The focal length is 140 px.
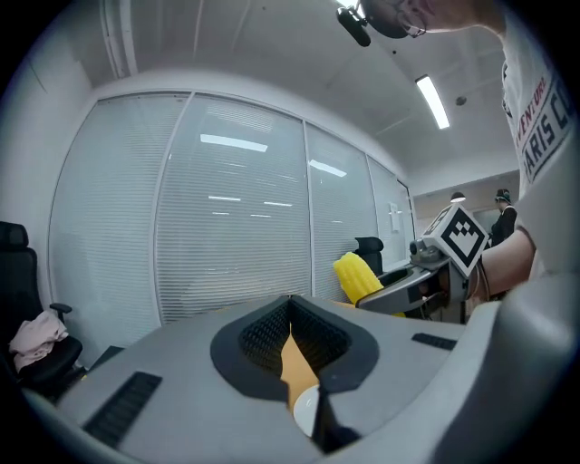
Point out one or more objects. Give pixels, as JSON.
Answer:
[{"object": "plate", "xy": [306, 412]}, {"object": "corn cob", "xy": [357, 276]}]

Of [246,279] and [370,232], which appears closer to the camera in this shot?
[246,279]

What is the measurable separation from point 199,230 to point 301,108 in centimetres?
163.5

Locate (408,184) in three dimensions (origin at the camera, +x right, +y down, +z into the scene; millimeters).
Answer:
(2867, -1107, 2599)

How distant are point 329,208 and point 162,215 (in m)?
1.259

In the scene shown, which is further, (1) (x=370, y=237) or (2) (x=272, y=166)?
(1) (x=370, y=237)

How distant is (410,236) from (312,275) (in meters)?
2.690

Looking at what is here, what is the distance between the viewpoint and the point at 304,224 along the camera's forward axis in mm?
1072

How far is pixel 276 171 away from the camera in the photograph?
1010mm

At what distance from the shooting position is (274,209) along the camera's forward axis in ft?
3.176

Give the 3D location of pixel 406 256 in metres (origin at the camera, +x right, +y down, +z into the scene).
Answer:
(2.205, 0.506, 2.094)

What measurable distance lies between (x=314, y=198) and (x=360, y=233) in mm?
694

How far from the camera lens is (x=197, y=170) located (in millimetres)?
746

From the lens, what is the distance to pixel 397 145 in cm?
249.8

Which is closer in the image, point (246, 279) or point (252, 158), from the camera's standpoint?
point (246, 279)

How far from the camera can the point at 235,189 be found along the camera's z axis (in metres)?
0.854

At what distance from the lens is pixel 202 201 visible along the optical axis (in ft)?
2.468

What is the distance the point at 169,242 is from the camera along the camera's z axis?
2.100 ft
